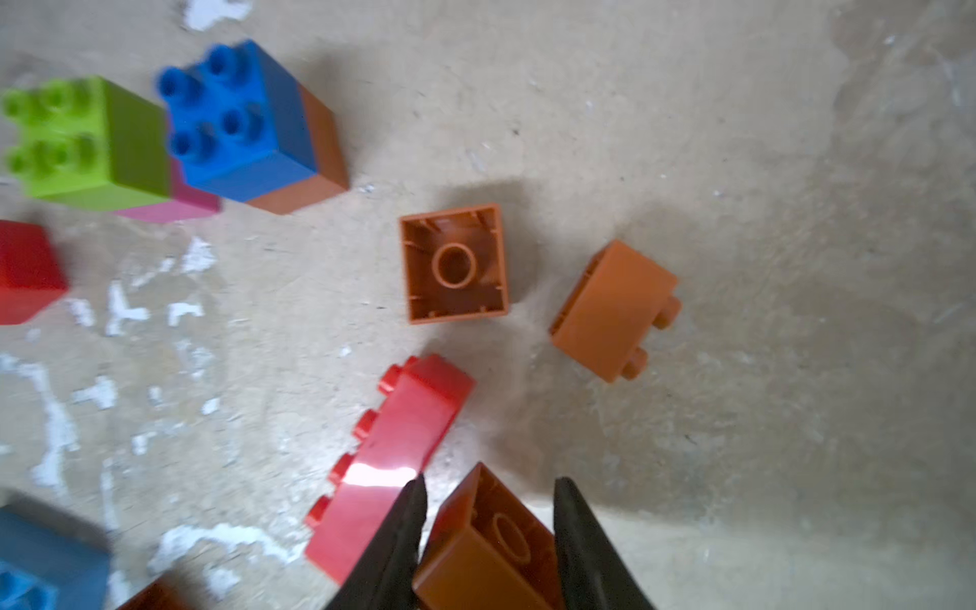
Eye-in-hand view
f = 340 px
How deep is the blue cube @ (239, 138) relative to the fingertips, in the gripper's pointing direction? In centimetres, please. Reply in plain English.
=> The axial distance from the jaws to the blue cube @ (239, 138) is 3.8 cm.
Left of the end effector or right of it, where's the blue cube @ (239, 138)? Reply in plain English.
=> With the gripper as reference, the blue cube @ (239, 138) sits to the left.
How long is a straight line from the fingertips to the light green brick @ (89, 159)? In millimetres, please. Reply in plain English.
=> Distance from the claw tips to the light green brick @ (89, 159) is estimated at 152 mm.
